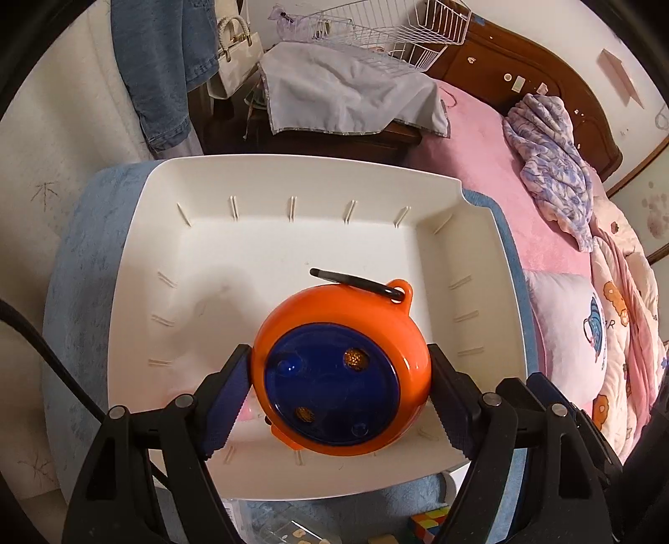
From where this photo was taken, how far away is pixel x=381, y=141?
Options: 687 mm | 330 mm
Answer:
687 mm
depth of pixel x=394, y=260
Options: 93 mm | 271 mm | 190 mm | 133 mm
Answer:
271 mm
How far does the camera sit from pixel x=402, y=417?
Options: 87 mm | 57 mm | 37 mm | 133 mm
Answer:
87 mm
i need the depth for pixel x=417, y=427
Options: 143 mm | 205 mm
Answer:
205 mm
